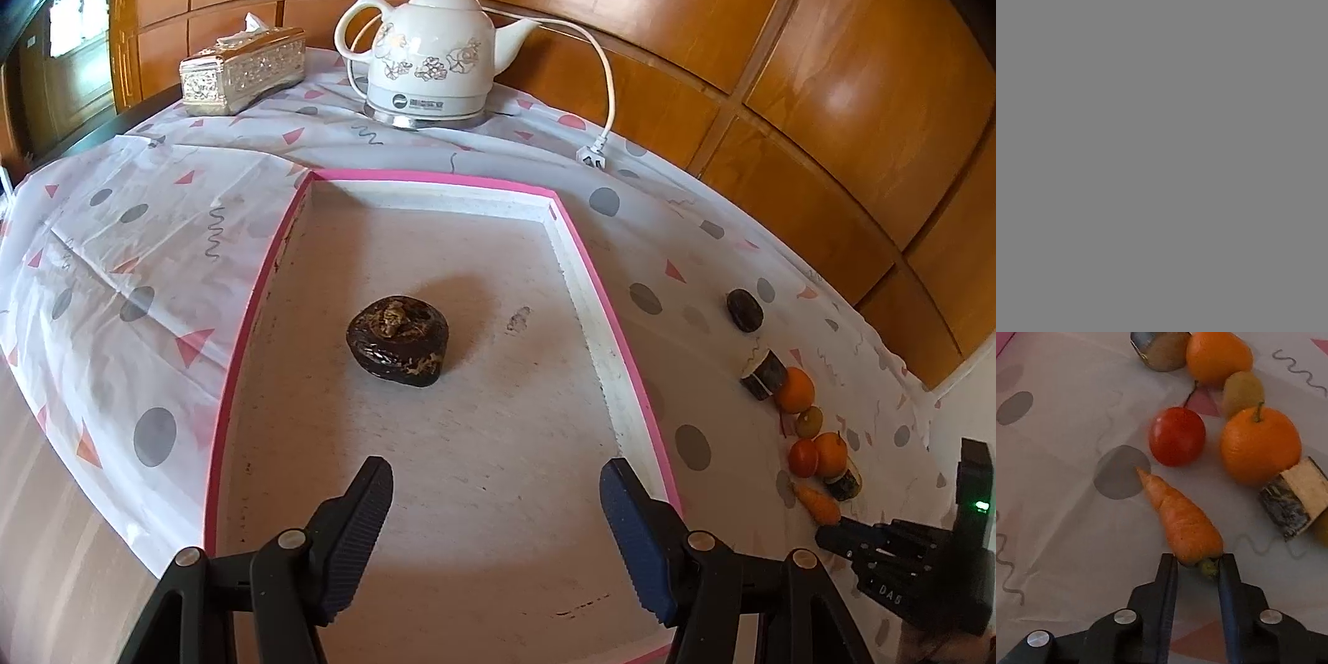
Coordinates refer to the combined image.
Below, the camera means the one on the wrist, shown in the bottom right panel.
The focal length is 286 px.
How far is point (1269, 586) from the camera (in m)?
0.123
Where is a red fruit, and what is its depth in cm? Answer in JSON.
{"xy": [1177, 436], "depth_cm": 13.3}
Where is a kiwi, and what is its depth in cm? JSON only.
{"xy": [1242, 392], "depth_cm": 14.3}
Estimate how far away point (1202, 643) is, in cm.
11.1
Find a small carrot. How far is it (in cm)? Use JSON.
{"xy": [1184, 515], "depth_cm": 12.1}
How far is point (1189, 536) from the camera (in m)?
0.113
